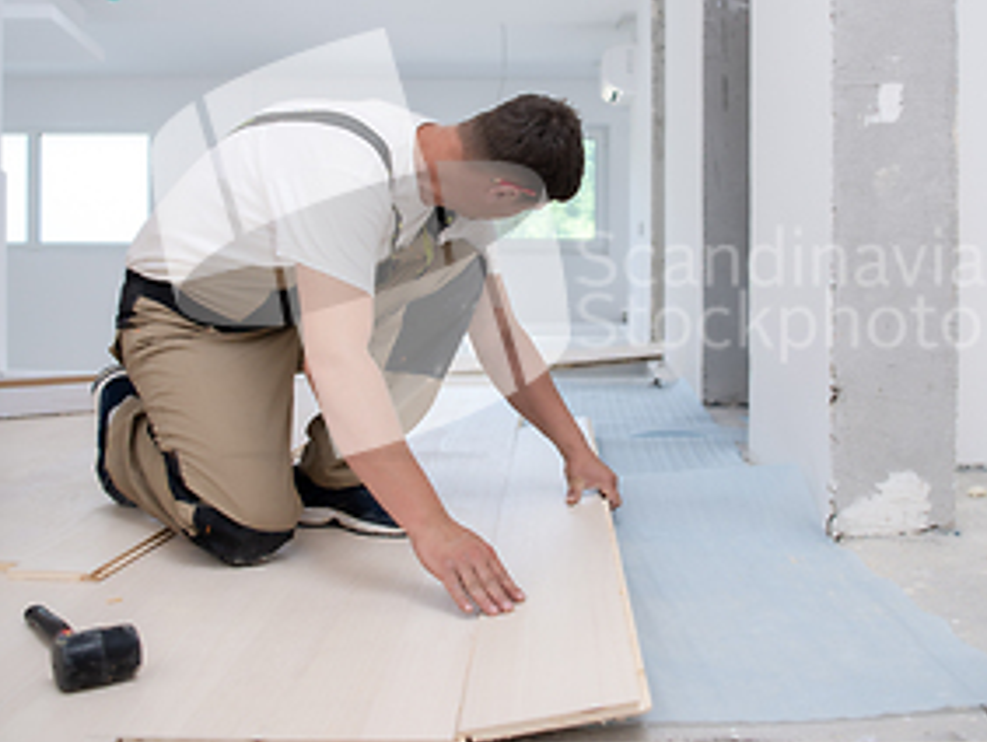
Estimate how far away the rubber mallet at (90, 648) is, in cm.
119.5
